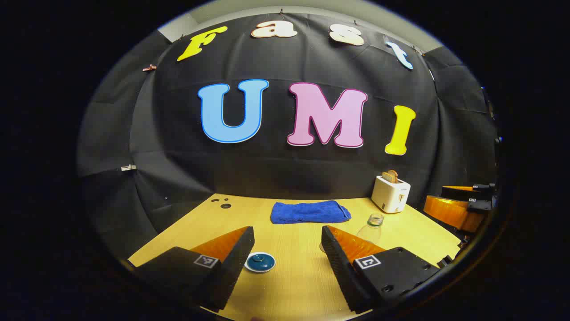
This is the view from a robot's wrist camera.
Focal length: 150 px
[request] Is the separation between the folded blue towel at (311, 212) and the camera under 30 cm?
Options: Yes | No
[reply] No
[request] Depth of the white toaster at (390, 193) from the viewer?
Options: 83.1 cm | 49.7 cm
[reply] 49.7 cm
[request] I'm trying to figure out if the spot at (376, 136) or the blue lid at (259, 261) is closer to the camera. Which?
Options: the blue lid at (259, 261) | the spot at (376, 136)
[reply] the blue lid at (259, 261)
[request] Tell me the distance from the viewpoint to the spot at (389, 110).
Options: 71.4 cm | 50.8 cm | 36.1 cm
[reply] 50.8 cm
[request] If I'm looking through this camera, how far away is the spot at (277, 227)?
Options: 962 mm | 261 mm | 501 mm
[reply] 501 mm
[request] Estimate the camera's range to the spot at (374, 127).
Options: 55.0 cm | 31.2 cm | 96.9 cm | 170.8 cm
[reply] 55.0 cm
